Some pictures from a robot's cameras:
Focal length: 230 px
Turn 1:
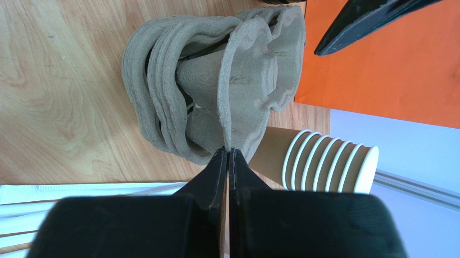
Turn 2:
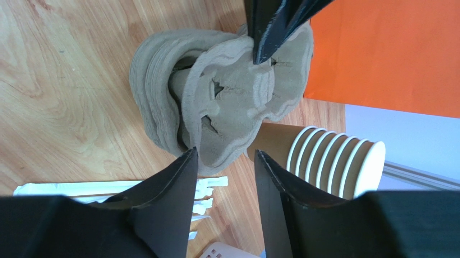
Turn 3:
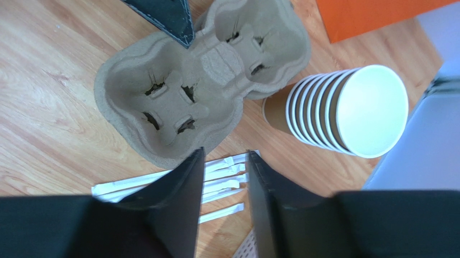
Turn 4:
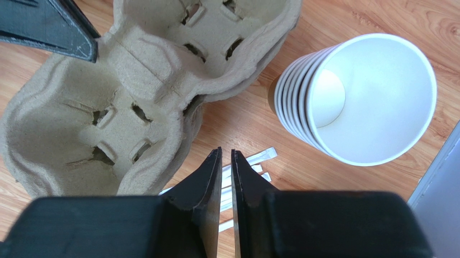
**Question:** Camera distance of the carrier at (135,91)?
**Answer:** 13.8 cm

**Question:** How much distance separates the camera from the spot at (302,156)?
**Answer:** 33.7 cm

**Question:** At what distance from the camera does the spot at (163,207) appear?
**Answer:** 3.8 cm

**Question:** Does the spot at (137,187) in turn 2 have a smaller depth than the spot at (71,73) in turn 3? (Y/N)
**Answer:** Y

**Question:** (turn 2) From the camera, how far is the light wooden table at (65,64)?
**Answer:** 18.6 cm

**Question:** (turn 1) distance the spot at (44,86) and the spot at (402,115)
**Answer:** 43.4 cm

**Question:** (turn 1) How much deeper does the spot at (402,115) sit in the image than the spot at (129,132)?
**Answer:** 12.2 cm

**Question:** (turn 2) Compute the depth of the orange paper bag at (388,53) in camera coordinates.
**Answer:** 34.0 cm

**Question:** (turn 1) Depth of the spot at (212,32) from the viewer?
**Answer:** 15.0 cm

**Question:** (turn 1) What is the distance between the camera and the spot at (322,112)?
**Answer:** 59.0 cm

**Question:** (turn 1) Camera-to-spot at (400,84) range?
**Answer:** 34.0 cm

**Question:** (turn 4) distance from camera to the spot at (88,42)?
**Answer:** 13.7 cm

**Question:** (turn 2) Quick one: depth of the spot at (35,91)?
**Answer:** 17.7 cm

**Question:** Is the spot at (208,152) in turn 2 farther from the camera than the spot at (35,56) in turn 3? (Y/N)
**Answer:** N

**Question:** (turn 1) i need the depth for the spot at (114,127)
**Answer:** 21.1 cm

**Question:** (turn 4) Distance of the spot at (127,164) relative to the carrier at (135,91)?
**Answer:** 6.3 cm

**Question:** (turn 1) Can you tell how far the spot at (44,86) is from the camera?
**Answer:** 16.7 cm

